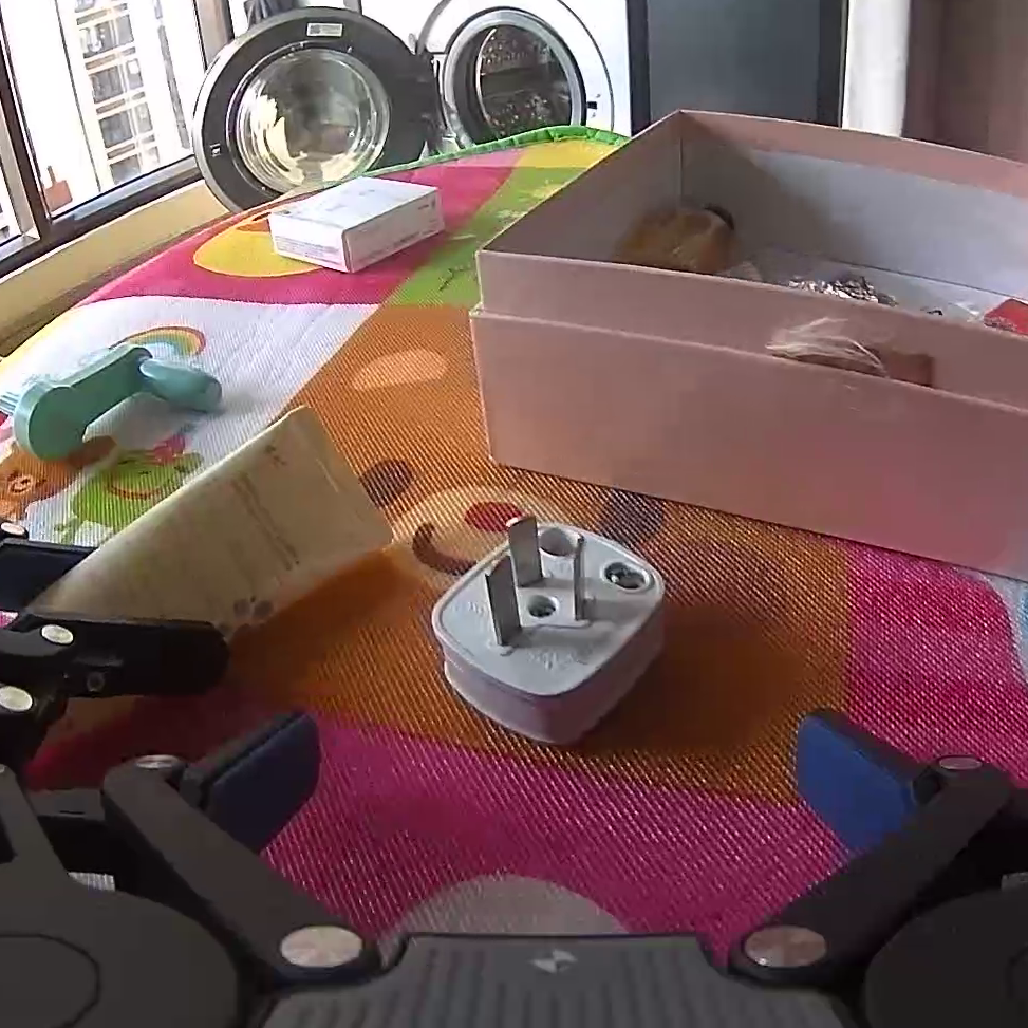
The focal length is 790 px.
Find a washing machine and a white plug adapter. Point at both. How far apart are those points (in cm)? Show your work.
Washing machine: at (514, 60), depth ≈ 139.7 cm
White plug adapter: at (550, 631), depth ≈ 15.9 cm
Difference across the image ≈ 97.2 cm
Depth difference = 139.7 - 15.9 = 123.8 cm
Total distance = √(difference across the image² + depth difference²) = √(97.2² + 123.8²) = 157.4 cm
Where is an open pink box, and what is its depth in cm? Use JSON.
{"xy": [841, 441], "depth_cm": 18.3}
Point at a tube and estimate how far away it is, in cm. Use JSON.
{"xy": [239, 536], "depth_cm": 18.4}
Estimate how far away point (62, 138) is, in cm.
165.4
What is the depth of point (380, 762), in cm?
16.2
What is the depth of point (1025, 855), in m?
0.070
